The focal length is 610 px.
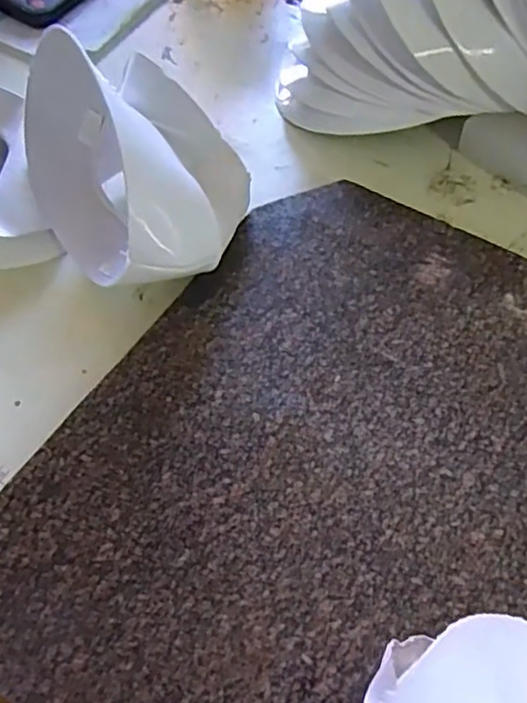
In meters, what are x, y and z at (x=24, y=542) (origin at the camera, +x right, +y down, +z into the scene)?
(-0.117, 0.094, 0.297)

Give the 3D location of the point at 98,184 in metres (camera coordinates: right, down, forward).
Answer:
(-0.102, -0.103, 0.392)

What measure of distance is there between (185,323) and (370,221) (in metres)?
0.132

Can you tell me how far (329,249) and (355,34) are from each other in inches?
5.37

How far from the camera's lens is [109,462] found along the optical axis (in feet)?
1.031

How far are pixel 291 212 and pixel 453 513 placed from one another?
21.1cm

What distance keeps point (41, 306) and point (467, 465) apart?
27.4 cm

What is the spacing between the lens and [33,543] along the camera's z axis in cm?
29.6

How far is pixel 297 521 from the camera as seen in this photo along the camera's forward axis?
290 mm

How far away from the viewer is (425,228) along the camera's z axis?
1.238ft

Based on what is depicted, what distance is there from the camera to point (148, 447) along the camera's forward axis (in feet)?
1.040

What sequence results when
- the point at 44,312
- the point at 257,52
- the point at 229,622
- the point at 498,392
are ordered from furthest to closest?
the point at 257,52
the point at 44,312
the point at 498,392
the point at 229,622

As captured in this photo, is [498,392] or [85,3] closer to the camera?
[498,392]

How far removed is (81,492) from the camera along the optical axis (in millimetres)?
307

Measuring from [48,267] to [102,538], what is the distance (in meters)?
0.192

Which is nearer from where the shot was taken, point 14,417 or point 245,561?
point 245,561

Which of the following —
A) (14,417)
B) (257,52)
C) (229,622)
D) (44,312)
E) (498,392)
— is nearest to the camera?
(229,622)

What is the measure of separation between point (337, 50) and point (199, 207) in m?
0.155

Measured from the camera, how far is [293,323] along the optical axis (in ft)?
1.145

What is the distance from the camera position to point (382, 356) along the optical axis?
33.3cm

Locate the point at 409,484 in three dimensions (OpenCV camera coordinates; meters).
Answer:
(0.072, 0.066, 0.295)

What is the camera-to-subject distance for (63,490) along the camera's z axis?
0.308m

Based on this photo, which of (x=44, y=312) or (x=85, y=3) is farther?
(x=85, y=3)
